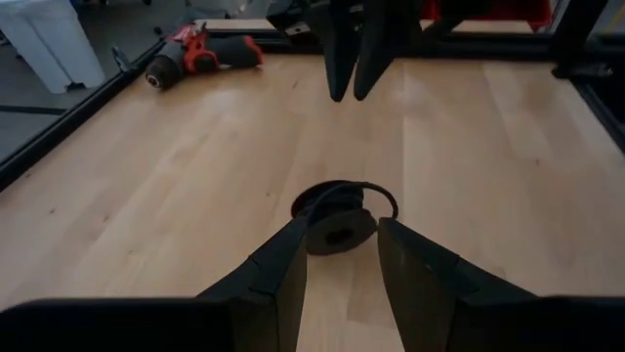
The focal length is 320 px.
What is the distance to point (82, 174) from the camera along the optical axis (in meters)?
0.40

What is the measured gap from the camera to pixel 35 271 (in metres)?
0.30

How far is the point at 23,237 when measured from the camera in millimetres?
331

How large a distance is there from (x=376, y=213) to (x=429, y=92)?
0.832 feet

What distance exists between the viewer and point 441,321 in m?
0.07

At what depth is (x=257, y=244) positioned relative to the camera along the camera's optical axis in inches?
12.11

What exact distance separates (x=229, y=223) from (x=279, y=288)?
279 mm

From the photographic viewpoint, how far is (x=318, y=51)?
58.9 centimetres

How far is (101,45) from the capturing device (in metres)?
2.62

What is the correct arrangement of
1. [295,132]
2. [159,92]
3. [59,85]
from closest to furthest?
[295,132], [159,92], [59,85]

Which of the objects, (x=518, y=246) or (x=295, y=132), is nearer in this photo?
(x=518, y=246)

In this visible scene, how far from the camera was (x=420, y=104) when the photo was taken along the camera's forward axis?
458 millimetres

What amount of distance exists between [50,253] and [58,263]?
0.02 meters

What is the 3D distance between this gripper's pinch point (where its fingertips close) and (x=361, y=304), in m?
0.17

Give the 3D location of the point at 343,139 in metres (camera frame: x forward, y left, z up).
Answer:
(0.413, -0.037, 0.051)

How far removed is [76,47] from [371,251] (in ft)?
8.28

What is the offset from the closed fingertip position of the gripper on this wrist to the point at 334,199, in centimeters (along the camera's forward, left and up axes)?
(14.5, -0.6, 0.2)

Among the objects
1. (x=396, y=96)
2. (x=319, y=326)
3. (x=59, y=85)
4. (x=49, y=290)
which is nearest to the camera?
(x=319, y=326)

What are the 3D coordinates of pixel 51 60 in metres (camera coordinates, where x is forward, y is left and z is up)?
(2.005, 1.688, 0.758)

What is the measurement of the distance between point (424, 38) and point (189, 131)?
416 millimetres

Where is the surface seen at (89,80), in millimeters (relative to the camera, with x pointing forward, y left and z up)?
(2175, 1566, 680)

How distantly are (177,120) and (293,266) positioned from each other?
45.5cm

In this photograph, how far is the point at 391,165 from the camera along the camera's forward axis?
0.37m

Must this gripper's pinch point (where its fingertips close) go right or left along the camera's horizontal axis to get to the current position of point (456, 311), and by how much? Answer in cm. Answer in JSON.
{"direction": "right", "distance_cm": 1.7}

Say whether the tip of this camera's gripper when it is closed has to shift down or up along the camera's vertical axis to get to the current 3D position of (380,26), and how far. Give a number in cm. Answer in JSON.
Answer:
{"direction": "up", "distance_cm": 13.5}

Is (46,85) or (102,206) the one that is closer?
(102,206)

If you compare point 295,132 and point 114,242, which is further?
point 295,132
